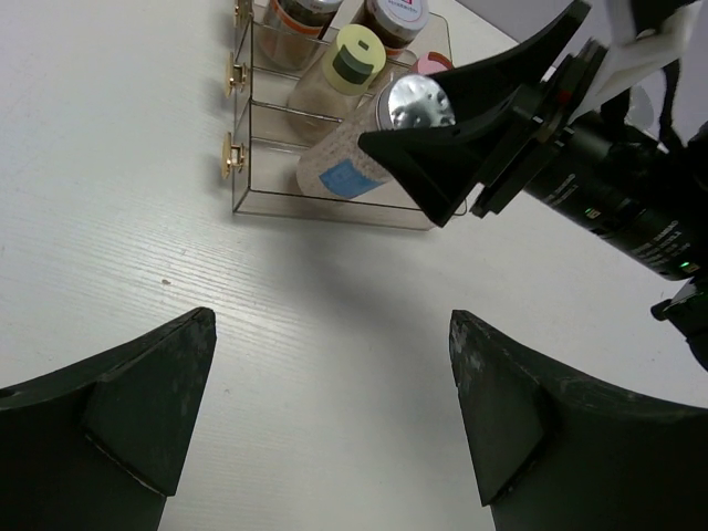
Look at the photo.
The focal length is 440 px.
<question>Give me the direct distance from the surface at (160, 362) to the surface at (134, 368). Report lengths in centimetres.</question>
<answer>1.3 centimetres</answer>
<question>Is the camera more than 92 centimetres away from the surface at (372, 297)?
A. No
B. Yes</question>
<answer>A. No</answer>
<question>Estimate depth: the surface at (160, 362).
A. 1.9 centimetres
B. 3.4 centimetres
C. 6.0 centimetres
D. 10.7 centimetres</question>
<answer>D. 10.7 centimetres</answer>
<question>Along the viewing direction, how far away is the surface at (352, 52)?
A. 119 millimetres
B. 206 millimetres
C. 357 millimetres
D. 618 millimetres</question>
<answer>C. 357 millimetres</answer>
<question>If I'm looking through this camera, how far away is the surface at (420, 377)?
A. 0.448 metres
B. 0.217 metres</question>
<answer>A. 0.448 metres</answer>
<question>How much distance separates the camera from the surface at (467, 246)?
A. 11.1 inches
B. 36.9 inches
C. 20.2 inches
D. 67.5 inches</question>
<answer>C. 20.2 inches</answer>
